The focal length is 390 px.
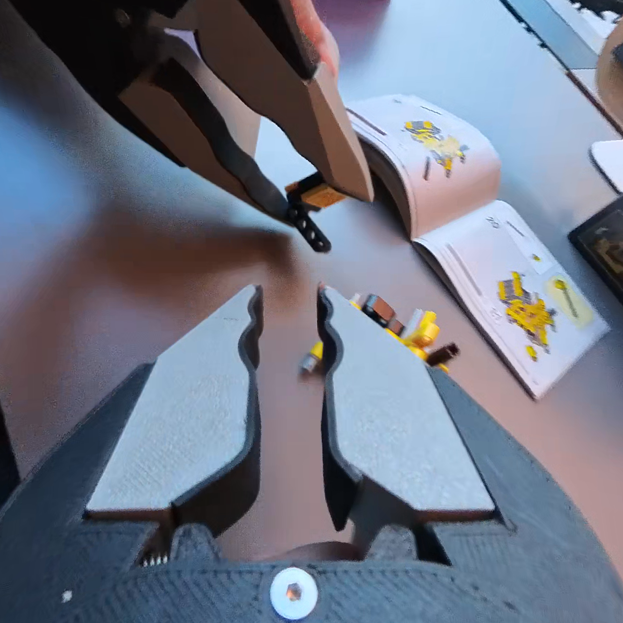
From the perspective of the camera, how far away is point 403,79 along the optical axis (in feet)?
1.131

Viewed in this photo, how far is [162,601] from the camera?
0.047 meters

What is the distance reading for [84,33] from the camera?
5.56 inches

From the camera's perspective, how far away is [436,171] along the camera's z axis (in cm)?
25.9

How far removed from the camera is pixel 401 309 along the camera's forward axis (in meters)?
0.228

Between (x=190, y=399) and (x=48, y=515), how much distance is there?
3.1 centimetres

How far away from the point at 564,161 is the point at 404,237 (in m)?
0.228

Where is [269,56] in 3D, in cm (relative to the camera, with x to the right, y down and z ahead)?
(-1.5, -8.5, 13.4)

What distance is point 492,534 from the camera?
0.200ft

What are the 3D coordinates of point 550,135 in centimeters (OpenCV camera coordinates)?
(22.5, -16.6, 39.0)

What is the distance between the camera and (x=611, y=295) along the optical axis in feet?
1.002

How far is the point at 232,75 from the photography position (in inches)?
5.59

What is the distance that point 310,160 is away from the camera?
0.538ft

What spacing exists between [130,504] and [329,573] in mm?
34

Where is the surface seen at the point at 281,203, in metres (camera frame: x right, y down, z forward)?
(-0.016, -0.055, 0.204)

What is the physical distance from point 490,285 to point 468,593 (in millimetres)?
234

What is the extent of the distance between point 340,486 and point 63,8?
0.177 m
